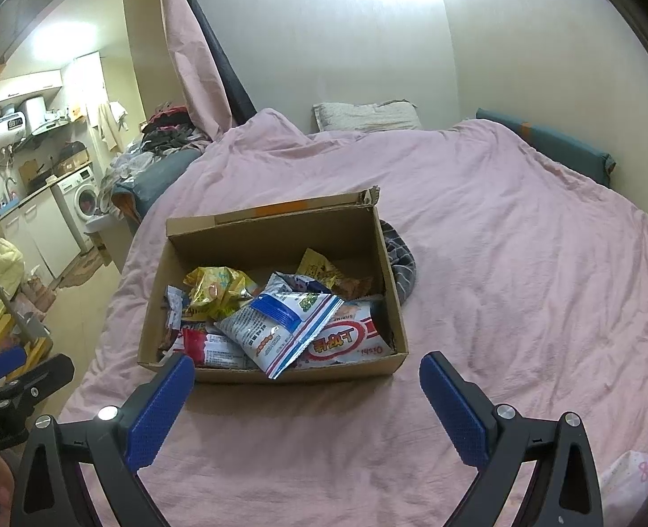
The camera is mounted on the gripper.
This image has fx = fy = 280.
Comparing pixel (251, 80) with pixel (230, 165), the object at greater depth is pixel (251, 80).
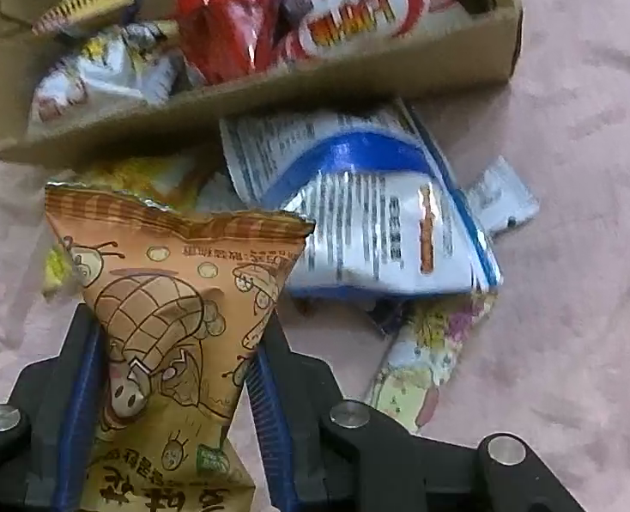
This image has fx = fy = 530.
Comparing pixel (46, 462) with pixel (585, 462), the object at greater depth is pixel (585, 462).
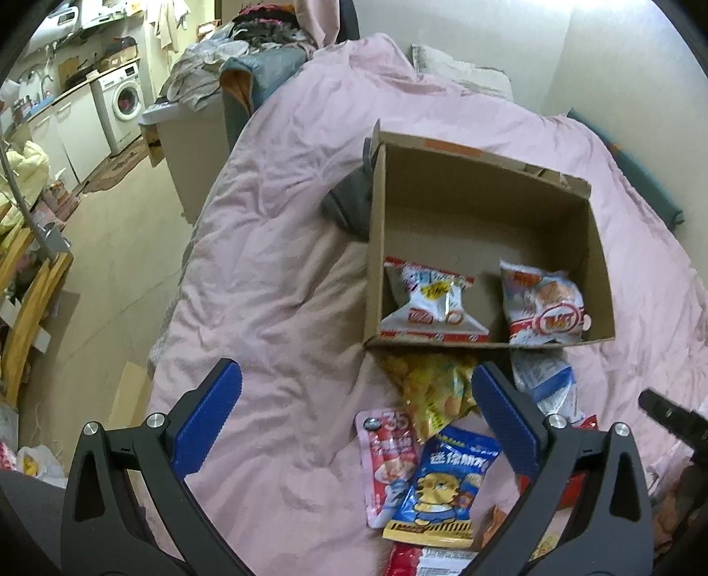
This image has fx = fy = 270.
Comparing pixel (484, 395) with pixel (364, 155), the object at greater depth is pixel (364, 155).
